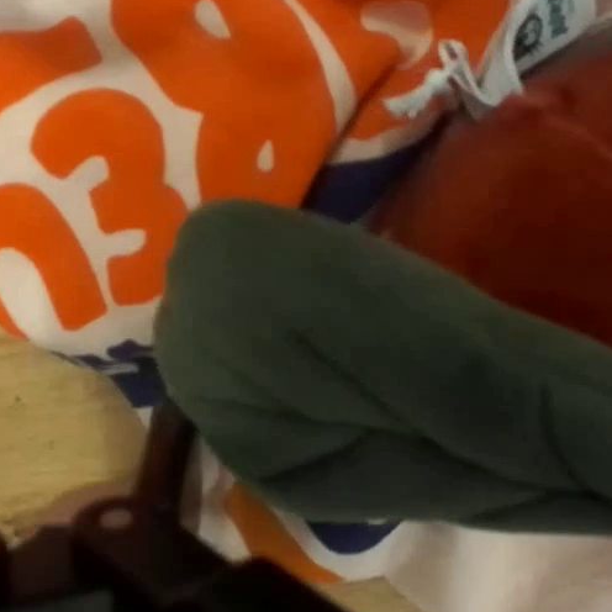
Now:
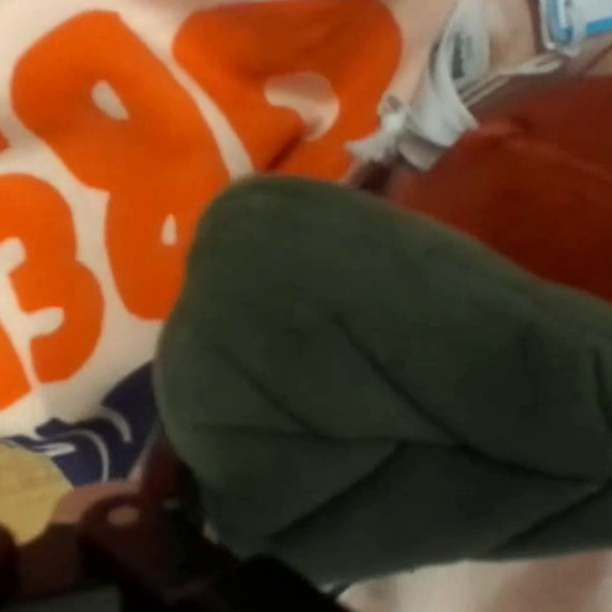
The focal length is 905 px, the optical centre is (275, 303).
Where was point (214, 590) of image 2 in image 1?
on the gripper
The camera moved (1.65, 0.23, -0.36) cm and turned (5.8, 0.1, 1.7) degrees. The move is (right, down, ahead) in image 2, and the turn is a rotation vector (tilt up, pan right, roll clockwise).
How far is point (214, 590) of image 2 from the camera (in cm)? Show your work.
In image 1: it moves with the camera, so can't triangulate
Estimated depth ≈ 9.3 cm
